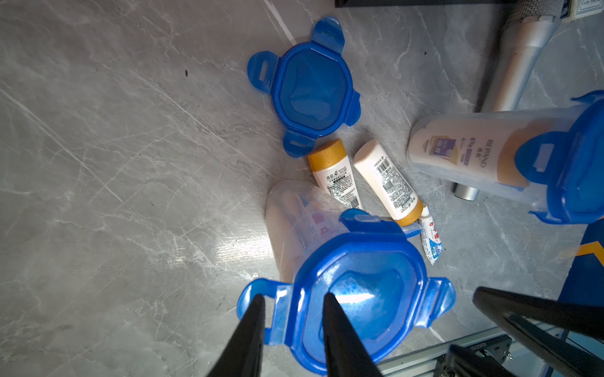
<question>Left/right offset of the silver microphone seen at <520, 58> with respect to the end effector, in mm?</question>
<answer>right: 266 millimetres</answer>
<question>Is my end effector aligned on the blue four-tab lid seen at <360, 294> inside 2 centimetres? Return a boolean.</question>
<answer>false</answer>
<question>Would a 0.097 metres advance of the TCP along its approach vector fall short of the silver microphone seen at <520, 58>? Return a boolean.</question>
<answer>true</answer>
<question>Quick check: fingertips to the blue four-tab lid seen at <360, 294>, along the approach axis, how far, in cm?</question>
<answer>1.2 centimetres</answer>
